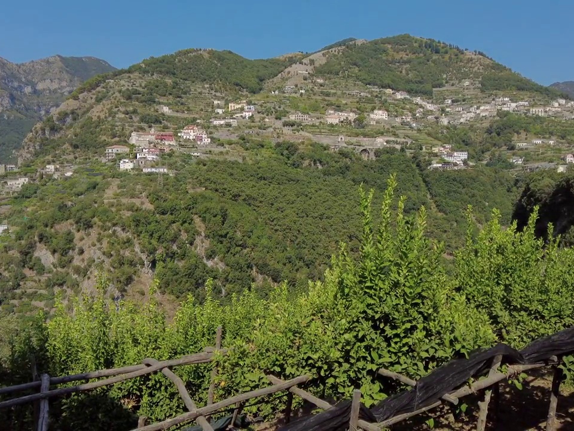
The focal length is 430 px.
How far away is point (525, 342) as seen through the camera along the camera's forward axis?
5.54 m

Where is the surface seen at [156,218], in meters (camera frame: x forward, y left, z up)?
(36.31, 10.96, -0.27)

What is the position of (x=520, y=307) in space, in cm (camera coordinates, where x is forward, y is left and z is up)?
(571, -311, -123)

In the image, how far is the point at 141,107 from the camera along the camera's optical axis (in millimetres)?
72462

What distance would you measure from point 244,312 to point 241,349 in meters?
3.10

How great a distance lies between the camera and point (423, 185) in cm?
5297

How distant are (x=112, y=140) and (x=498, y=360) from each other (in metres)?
64.7

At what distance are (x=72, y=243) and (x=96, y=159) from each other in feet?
83.0

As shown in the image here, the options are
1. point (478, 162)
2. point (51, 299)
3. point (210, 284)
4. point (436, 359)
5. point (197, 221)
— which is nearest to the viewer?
point (436, 359)

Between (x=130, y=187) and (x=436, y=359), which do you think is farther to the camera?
(x=130, y=187)

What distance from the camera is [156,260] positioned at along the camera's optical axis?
3415 centimetres

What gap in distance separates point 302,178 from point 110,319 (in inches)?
1686

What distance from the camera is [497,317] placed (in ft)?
19.2

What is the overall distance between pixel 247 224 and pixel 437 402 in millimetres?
35707

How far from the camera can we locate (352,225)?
136ft

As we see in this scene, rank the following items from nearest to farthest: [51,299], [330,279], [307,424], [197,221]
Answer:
[307,424] → [330,279] → [51,299] → [197,221]

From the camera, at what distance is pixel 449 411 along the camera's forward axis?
3.85 meters

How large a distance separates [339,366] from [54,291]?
33976 millimetres

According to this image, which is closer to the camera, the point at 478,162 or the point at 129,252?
the point at 129,252

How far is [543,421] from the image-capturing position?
601 centimetres

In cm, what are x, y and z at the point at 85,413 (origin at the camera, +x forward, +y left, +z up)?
(565, 262, -258)

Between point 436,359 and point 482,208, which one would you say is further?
point 482,208

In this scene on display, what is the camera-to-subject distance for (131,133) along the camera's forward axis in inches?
2415
